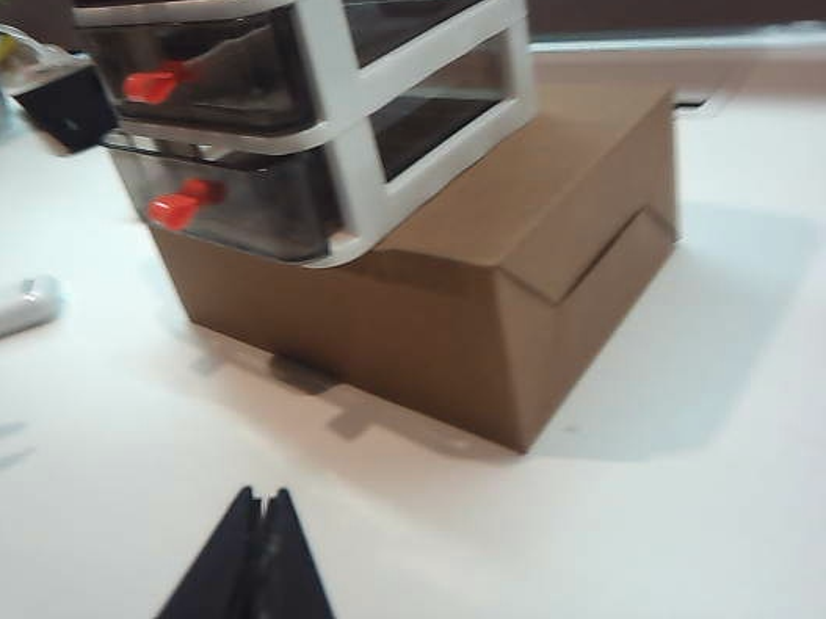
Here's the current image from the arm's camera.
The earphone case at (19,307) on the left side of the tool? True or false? True
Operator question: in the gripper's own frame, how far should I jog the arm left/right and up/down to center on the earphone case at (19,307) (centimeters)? 20.9 to the left, 20.9 down
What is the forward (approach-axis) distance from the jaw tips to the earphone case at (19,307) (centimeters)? 32.1
